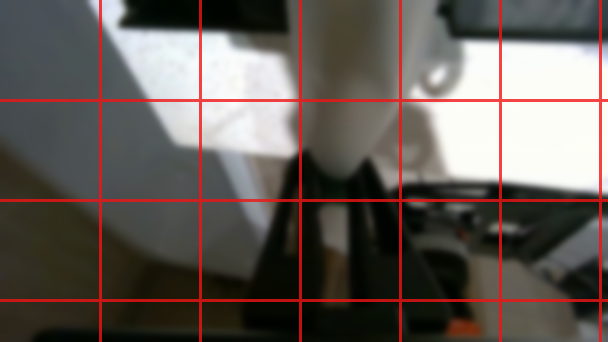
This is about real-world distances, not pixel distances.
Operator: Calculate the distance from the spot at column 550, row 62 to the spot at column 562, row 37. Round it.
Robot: 7 cm.
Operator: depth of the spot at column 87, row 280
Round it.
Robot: 137 cm.
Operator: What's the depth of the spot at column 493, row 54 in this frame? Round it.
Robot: 15 cm.
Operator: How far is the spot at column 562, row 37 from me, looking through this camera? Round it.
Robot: 9 cm.
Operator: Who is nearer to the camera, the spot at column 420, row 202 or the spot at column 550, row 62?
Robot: The spot at column 550, row 62.
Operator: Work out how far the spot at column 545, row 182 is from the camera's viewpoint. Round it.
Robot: 22 cm.
